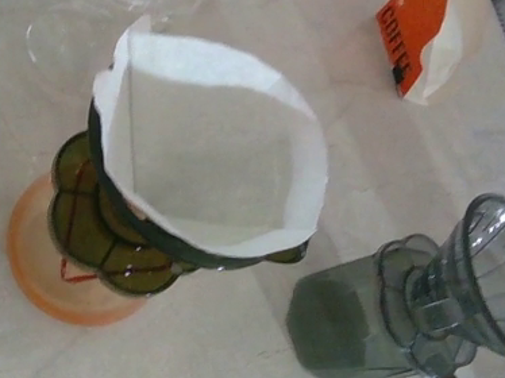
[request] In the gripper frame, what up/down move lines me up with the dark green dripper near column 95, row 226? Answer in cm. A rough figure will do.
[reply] down by 9
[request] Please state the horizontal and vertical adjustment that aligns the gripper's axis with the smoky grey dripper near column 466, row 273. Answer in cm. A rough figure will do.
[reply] right by 12, down by 13
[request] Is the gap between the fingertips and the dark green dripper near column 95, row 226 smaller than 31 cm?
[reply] Yes
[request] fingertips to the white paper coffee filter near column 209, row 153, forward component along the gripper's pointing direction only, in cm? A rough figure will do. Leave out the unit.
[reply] 16
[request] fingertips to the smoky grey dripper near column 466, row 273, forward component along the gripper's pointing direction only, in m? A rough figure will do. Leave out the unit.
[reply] 0.16
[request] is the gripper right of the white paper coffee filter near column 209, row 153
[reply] Yes
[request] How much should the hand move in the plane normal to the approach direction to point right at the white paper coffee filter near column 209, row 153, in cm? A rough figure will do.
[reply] left by 2, down by 5
